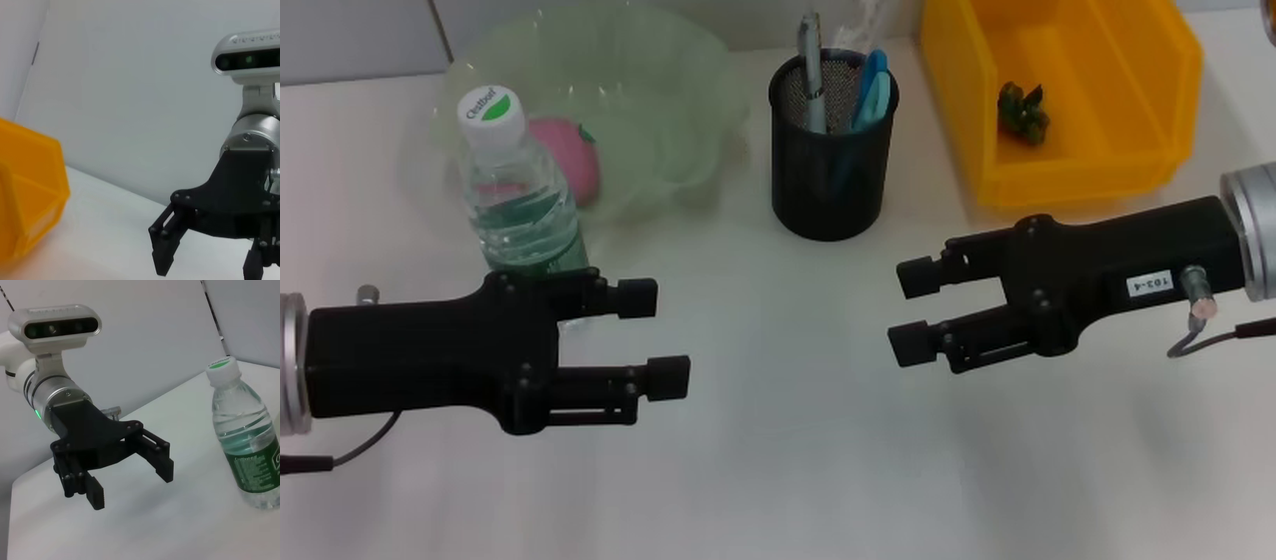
> From where this photo was taken, how far away is pixel <224, 224> in mm?
376 mm
> How far does the camera sit from pixel <115, 85> in mm?
820 mm
> What's the length of the vector from pixel <82, 41> to pixel <41, 24> in mm?
81 mm
> In this picture, how far from the camera is pixel <215, 278> in mm?
618 mm
> What is the true 3D distance from pixel <102, 162> to pixel <111, 166> in mm?
18 mm
